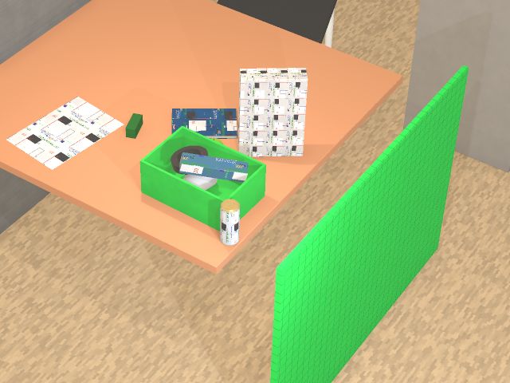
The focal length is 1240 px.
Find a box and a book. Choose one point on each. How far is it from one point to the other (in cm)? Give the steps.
Box: pixel (272, 112), depth ~ 363.9 cm
Book: pixel (206, 121), depth ~ 385.2 cm
Gap across the image ~ 20.1 cm
Depth gap = 385.2 - 363.9 = 21.3 cm
Distance = sqrt(gap across the image**2 + depth gap**2) = sqrt(20.1**2 + 21.3**2) = 29.3 cm
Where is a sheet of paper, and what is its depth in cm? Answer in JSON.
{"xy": [64, 132], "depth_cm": 381.0}
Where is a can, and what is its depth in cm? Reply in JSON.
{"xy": [229, 222], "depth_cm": 339.2}
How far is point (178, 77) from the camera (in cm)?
403.9
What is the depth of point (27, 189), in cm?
448.5
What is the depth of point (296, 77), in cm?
356.9
